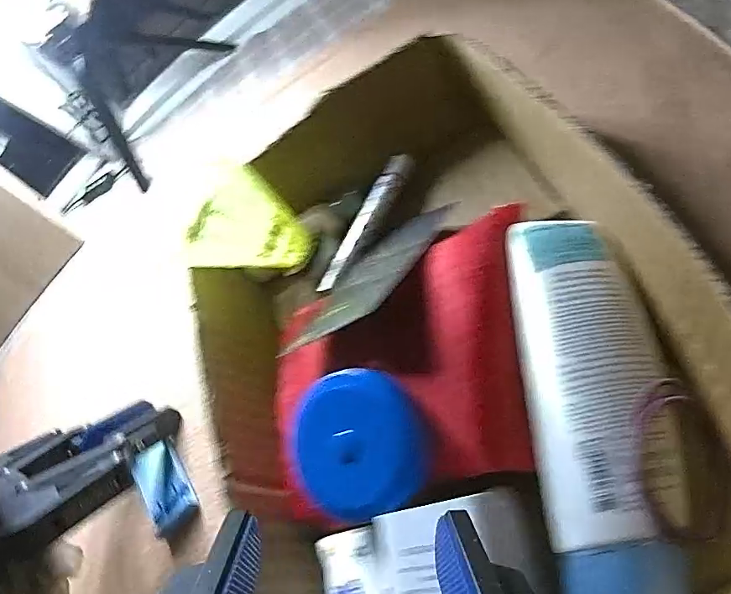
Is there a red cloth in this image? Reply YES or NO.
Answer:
YES
